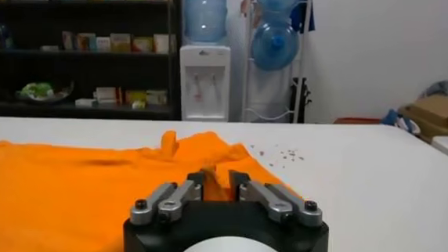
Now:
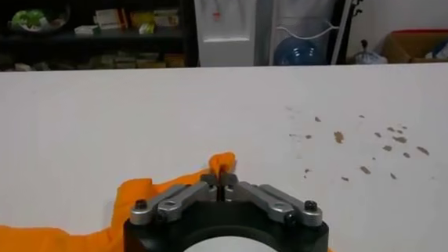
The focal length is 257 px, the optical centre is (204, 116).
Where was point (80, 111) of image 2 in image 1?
[112, 139]
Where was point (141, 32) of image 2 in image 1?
[134, 107]
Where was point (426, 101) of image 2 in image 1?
[310, 140]
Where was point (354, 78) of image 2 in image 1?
[276, 129]
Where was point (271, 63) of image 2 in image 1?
hidden
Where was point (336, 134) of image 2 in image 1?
[259, 151]
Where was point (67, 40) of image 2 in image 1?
[67, 109]
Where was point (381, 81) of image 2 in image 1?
[290, 130]
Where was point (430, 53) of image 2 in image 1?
hidden
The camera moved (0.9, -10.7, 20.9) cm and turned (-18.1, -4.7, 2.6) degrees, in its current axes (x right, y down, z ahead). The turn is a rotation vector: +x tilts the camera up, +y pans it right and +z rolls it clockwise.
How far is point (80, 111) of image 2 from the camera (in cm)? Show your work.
In image 1: (112, 139)
Lens distortion: small
Corrected for the turn = (112, 139) rotated by (18.1, 4.7, -2.6) degrees = (133, 61)
Shift in x = 133 - 80 = 53 px
Pixels from centre = 133 - 204 = -71 px
Depth = (focal length · move right - pixels from centre · move ahead) / shift = (257 · 0.9 - (-71) · 20.9) / 53 = (231.3 - (-1483.9)) / 53 = 1715.2 / 53 = 32.4 cm
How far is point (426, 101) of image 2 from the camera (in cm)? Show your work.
In image 1: (310, 140)
Lens distortion: small
Corrected for the turn = (310, 140) rotated by (18.1, 4.7, -2.6) degrees = (338, 51)
Shift in x = 338 - 426 = -88 px
Pixels from centre = 338 - 204 = 134 px
Depth = (focal length · move right - pixels from centre · move ahead) / shift = (257 · 0.9 - 134 · 20.9) / (-88) = (231.3 - 2800.6) / (-88) = -2569.3 / (-88) = 29.2 cm
